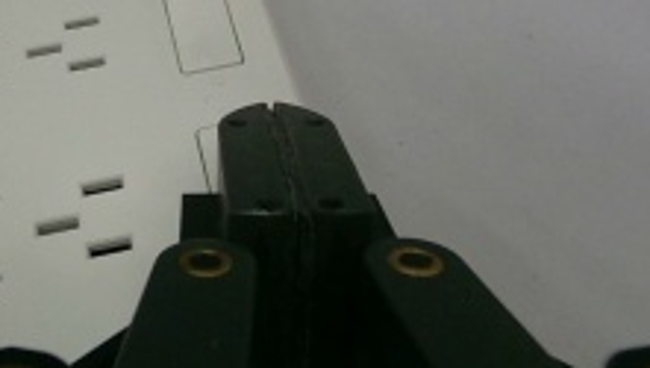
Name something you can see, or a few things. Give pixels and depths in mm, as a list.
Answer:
- strip (33, 60): 128 mm

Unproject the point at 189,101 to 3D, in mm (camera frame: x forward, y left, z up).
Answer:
(126, 27, 17)

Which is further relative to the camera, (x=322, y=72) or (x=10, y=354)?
(x=322, y=72)

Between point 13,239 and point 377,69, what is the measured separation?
0.098m

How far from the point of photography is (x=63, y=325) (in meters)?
0.101

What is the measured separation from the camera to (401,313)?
6.8 centimetres

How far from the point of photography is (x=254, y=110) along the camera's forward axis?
0.118 meters

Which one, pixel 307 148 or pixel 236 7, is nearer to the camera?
pixel 307 148

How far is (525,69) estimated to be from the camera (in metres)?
0.170

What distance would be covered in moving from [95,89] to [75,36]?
16mm

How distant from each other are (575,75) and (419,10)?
0.042 meters

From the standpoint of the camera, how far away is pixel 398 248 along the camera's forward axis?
0.079 metres

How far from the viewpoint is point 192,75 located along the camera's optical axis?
0.424 ft

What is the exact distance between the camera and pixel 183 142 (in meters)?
0.121

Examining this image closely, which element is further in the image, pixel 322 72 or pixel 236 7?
pixel 322 72

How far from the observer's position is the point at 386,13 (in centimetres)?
17.6

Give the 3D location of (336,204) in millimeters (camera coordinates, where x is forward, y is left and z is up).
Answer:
(83, -1, -2)

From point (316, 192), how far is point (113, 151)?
5.3cm
